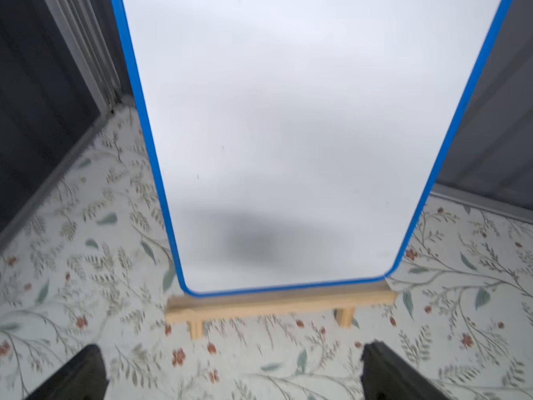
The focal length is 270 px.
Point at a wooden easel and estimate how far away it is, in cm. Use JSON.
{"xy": [190, 309], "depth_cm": 26.1}
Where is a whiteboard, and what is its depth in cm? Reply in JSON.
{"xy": [301, 76], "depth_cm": 16.2}
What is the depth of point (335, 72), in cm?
16.2
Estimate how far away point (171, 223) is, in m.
0.214
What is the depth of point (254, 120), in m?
0.175
